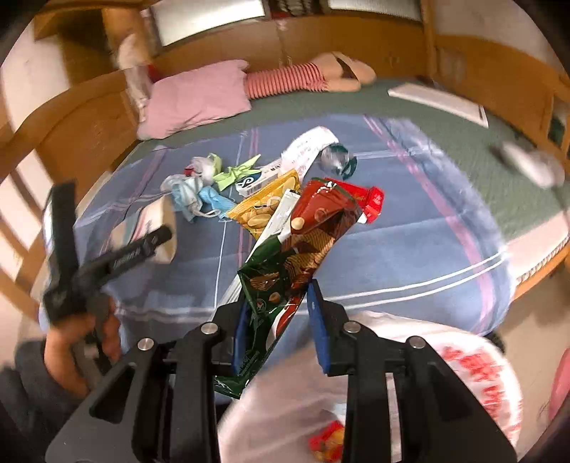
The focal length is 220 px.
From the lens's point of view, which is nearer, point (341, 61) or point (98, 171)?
point (98, 171)

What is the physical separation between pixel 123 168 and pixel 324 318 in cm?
91.3

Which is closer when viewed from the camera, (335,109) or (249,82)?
(335,109)

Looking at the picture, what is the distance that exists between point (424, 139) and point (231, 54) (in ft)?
4.176

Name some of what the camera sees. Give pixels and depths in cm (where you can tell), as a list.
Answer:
- red packet [371,199]: 29.8 cm
- bed [410,249]: 26.3 cm
- green-and-red snack wrapper [296,249]: 11.2 cm
- white plastic bag [474,374]

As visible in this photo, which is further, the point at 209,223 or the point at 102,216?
the point at 102,216

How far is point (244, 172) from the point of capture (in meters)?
0.408

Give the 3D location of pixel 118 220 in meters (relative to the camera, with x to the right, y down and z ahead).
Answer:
(-0.413, -0.027, 0.439)

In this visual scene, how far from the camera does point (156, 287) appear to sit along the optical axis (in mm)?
288

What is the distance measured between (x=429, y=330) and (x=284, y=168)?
12.78 inches

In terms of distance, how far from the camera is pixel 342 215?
115 millimetres

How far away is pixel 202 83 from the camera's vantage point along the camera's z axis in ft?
2.704

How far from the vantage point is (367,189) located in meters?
0.326

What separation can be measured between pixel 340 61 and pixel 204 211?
105.7cm

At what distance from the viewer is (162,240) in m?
0.218

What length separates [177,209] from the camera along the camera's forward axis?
16.40 inches

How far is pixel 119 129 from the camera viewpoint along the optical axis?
2.561 ft

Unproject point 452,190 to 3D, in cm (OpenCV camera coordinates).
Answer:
(32.3, -7.7, 31.8)
